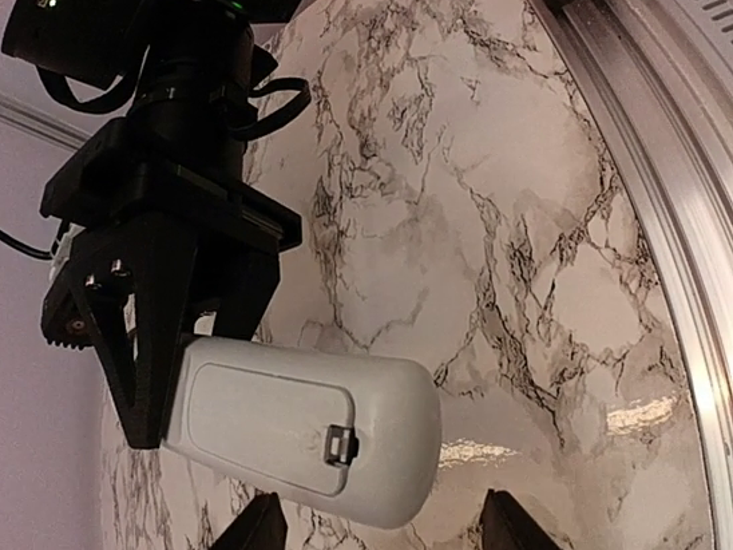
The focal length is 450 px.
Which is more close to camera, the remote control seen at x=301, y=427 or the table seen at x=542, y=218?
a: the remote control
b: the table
a: the remote control
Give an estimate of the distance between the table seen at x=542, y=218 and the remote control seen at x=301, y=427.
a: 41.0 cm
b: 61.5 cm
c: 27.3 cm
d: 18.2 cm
d: 18.2 cm
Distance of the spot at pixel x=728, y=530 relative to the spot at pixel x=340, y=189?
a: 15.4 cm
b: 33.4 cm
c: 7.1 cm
b: 33.4 cm
